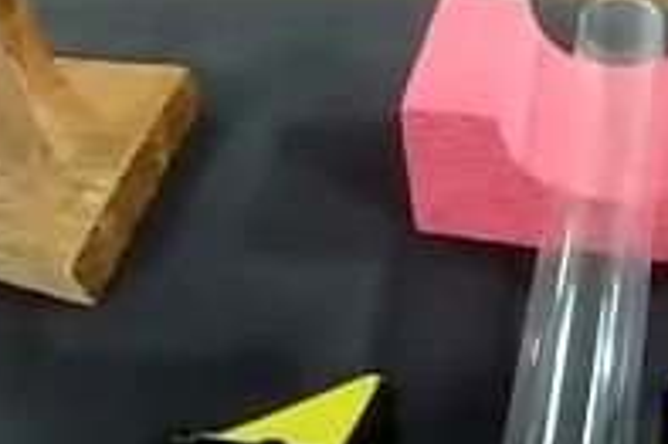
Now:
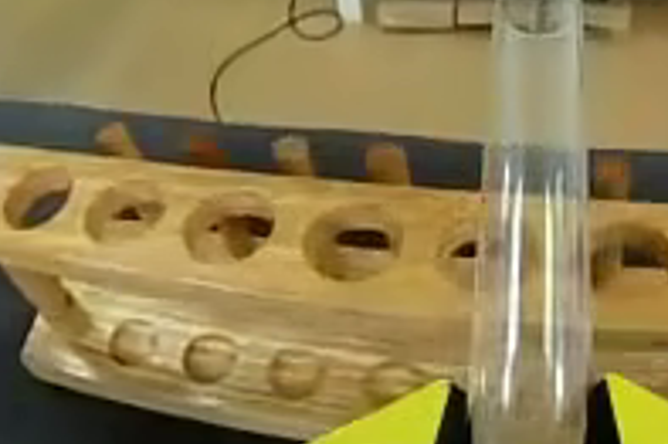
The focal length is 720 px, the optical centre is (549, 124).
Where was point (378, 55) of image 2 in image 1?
hidden
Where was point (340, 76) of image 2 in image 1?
hidden
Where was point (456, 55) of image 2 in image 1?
hidden
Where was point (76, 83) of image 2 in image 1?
hidden
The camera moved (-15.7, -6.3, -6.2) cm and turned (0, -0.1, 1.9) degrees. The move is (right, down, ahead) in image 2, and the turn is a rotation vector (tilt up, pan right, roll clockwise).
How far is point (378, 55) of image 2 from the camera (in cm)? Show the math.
Same point in image 1: hidden, so can't triangulate
Depth ~ 155.2 cm
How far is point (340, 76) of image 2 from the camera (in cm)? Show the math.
Same point in image 1: hidden, so can't triangulate
Depth ~ 150.1 cm
